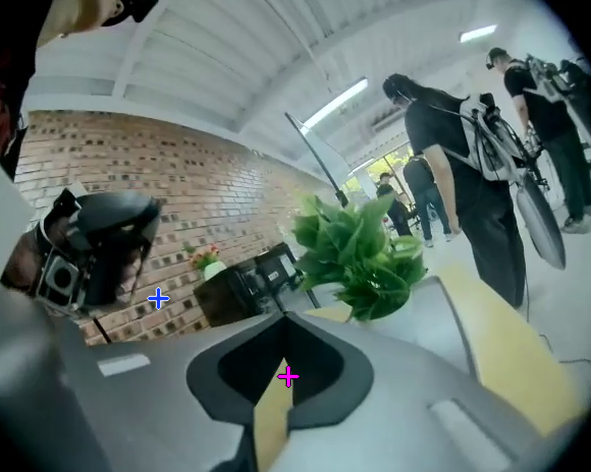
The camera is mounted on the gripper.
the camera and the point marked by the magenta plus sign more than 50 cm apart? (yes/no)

No

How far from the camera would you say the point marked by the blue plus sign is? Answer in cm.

About 53.4 cm

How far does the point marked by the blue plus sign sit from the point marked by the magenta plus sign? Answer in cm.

About 67.7 cm

